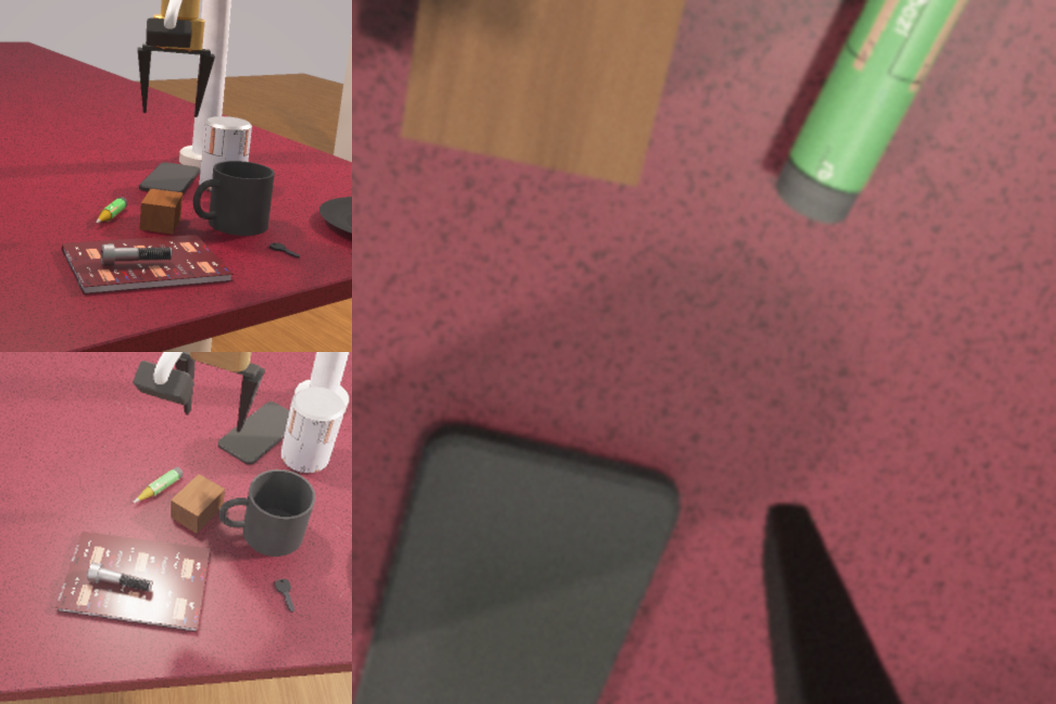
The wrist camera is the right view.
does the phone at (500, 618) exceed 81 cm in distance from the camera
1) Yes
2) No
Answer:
2
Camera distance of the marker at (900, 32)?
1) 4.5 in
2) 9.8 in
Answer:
2
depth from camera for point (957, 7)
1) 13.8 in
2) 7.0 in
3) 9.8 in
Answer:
3
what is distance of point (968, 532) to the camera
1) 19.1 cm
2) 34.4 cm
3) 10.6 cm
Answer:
2
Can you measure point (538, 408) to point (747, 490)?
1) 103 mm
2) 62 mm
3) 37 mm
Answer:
2
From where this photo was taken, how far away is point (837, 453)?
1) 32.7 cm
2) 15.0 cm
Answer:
1
